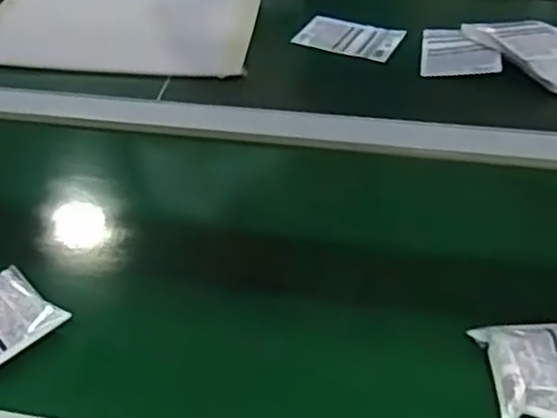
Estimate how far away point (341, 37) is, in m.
1.010
